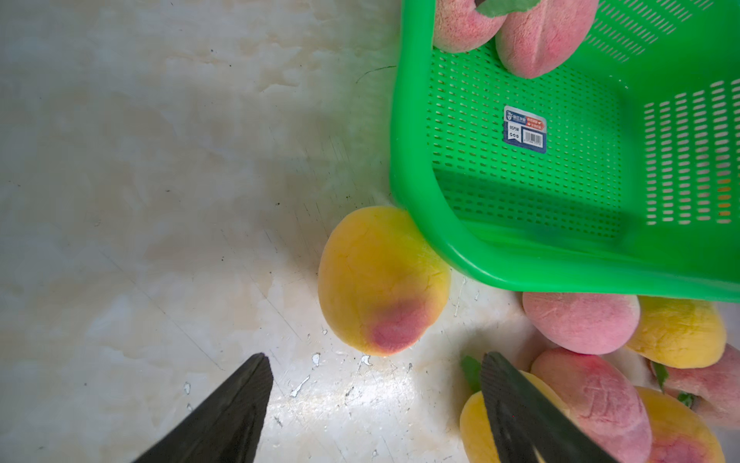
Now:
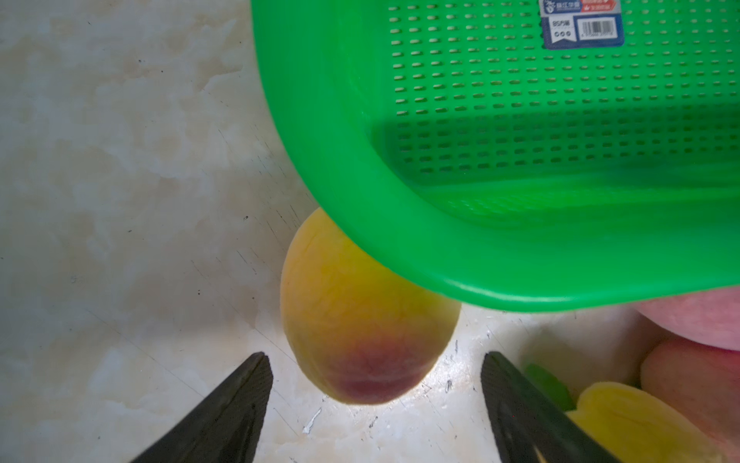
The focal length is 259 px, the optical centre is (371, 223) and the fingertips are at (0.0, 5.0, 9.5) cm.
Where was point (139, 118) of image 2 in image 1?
[200, 96]
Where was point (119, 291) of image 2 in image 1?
[144, 243]
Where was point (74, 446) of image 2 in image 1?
[54, 392]
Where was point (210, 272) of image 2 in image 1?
[236, 243]
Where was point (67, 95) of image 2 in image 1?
[134, 55]
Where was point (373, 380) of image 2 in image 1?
[395, 330]
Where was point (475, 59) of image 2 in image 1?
[461, 134]
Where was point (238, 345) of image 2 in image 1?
[249, 311]
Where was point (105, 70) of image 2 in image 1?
[177, 47]
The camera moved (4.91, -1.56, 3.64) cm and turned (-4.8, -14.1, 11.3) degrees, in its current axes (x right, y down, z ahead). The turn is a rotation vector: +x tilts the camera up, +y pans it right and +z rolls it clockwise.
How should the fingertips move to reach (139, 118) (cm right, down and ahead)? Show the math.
In image 1: (200, 96)
Lens distortion: small
Without the rotation = (200, 96) rotated by (4.8, 14.1, -11.3) degrees = (255, 114)
Parallax in x = 255 − 139 = 116 px
Pixels from centre = 255 − 371 = -116 px
Depth = (focal length × move right − pixels from centre × move ahead) ÷ parallax = (259 × 4.91 − (-116) × 3.64) ÷ 116 = (1271.69 − (-422.24)) ÷ 116 = 1693.93 ÷ 116 = 14.6 cm
Right of the camera ≈ -13.1 cm
Down from the camera ≈ -5.5 cm
Offset = (right, down, depth) − fingertips = (-13.1, -5.5, 14.6) − (0.0, 5.0, 9.5) = (-13.1, -10.5, 5.1) cm
Between the fingers? no
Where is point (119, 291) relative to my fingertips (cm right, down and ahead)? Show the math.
In image 1: (144, 243)
Lens distortion: small
Without the rotation = (144, 243) rotated by (4.8, 14.1, -11.3) degrees = (244, 251)
Parallax in x = 244 − 119 = 125 px
Pixels from centre = 244 − 371 = -127 px
Depth = (focal length × move right − pixels from centre × move ahead) ÷ parallax = (259 × 4.91 − (-127) × 3.64) ÷ 125 = (1271.69 − (-462.28)) ÷ 125 = 1733.97 ÷ 125 = 13.9 cm
Right of the camera ≈ -13.6 cm
Down from the camera ≈ 3.4 cm
Offset = (right, down, depth) − fingertips = (-13.6, 3.4, 13.9) − (0.0, 5.0, 9.5) = (-13.6, -1.6, 4.4) cm
Between the fingers? no
